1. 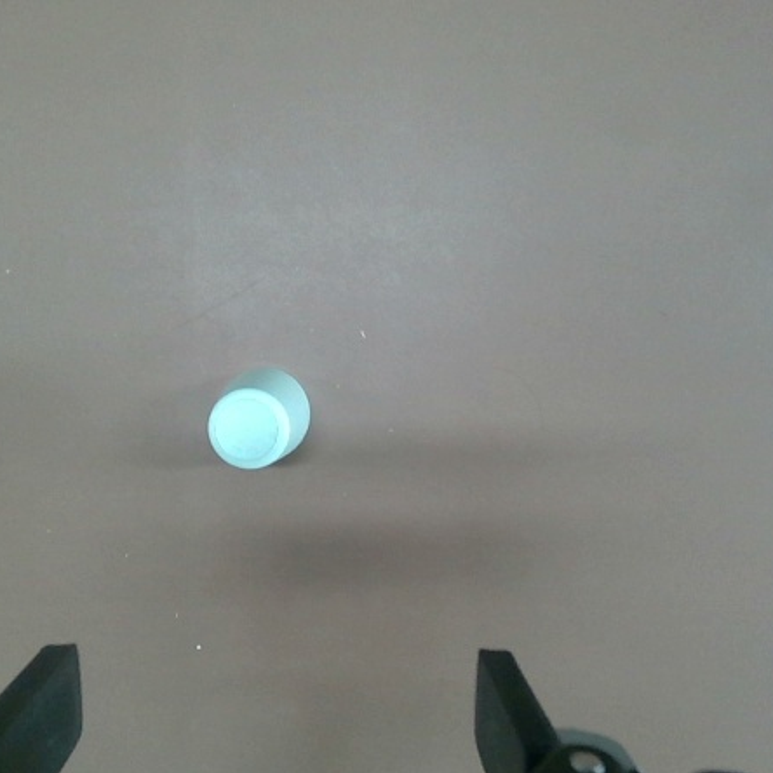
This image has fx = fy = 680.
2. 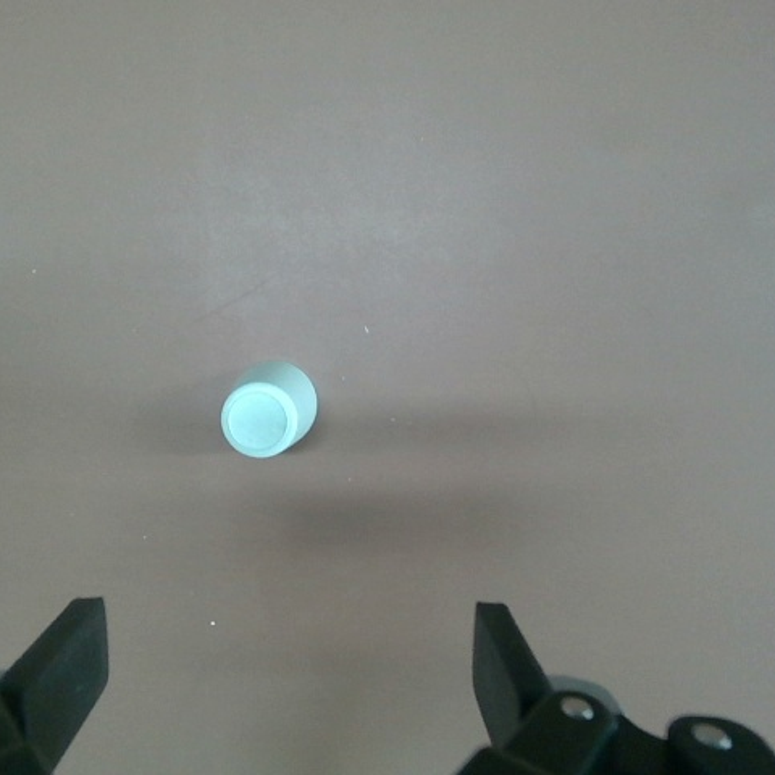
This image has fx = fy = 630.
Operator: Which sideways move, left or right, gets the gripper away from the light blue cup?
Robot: right
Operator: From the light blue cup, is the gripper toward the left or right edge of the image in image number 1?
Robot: right
